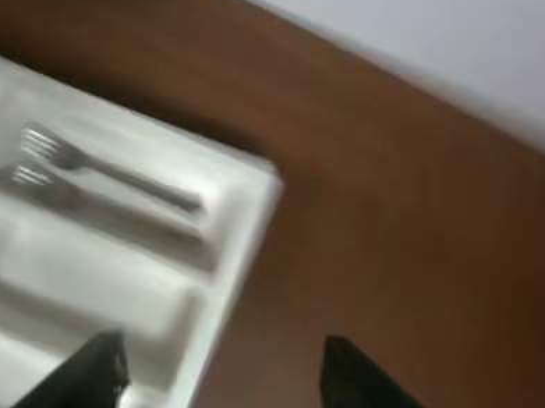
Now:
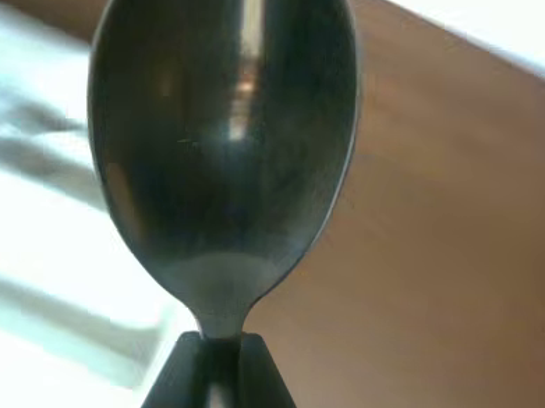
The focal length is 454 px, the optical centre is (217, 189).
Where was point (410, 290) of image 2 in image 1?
[402, 325]
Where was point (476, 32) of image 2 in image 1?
[468, 104]
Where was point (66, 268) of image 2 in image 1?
[109, 291]
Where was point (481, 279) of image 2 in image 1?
[462, 318]
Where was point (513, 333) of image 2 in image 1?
[486, 366]
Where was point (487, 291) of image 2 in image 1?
[466, 329]
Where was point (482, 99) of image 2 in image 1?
[471, 162]
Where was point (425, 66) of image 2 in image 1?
[424, 130]
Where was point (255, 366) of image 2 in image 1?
on the gripper
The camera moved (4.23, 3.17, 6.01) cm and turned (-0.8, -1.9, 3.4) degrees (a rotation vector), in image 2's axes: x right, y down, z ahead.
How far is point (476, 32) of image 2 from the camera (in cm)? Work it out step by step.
In image 1: (468, 104)
Lens distortion: small
Without the rotation = (468, 104) rotated by (0.8, 1.9, -3.4) degrees = (483, 80)
Disparity in y = 80 - 32 = 48 px
Pixels from centre = 80 - 189 = -109 px
Depth = (focal length · move down - pixels from centre · move ahead) / disparity = (454 · 3.17 - (-109) · 6.01) / 48 = (1439.18 - (-655.09)) / 48 = 2094.27 / 48 = 43.6 cm
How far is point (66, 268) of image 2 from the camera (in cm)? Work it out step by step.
In image 1: (109, 291)
Lens distortion: small
Without the rotation = (109, 291) rotated by (0.8, 1.9, -3.4) degrees = (131, 289)
Disparity in x = 131 - 66 = 65 px
Pixels from centre = 131 - 217 = -86 px
Depth = (focal length · move right - pixels from centre · move ahead) / disparity = (454 · 4.23 - (-86) · 6.01) / 65 = (1920.42 - (-516.86)) / 65 = 2437.28 / 65 = 37.5 cm
